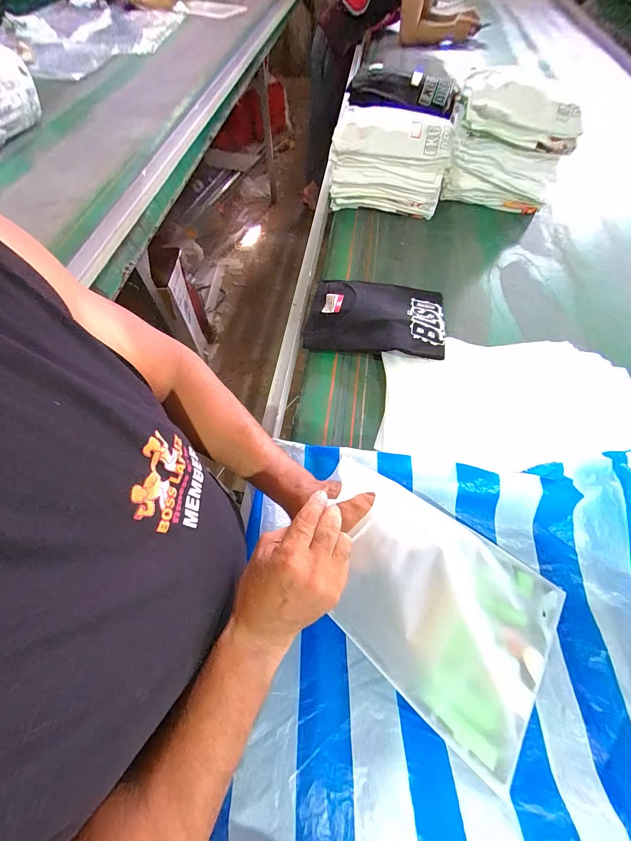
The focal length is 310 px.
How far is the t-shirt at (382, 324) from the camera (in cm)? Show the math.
Opposite edges: (307, 316), (445, 326)
Physical size: about 29.9 cm
Size in pixels = sqrt((445 - 307)^2 + (326 - 316)^2) = 138 px
Depth = focal length * physical size / size in pixels = 310 * 29.9 / 138 = 67.2 cm
